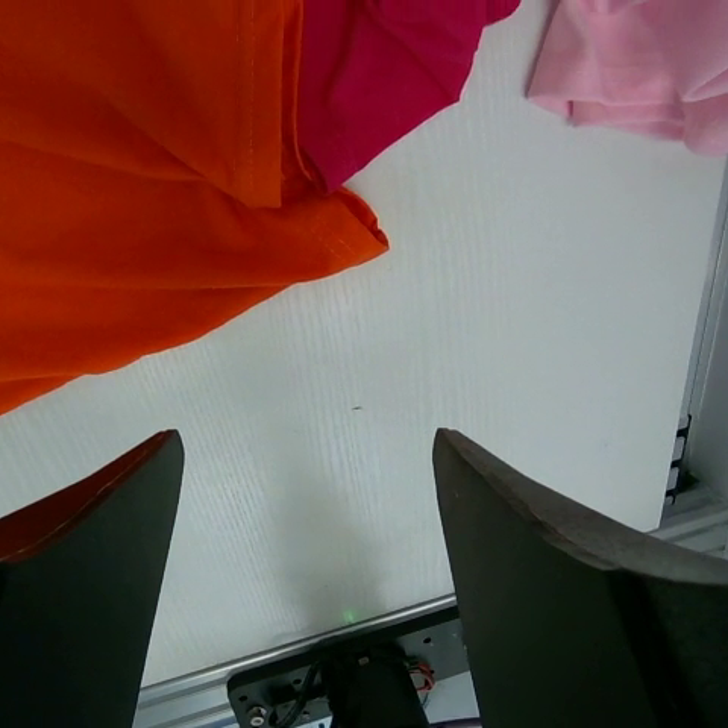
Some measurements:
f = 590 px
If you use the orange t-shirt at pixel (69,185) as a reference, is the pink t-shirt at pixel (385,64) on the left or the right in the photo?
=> right
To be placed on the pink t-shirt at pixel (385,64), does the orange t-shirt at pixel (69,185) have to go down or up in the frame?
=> up
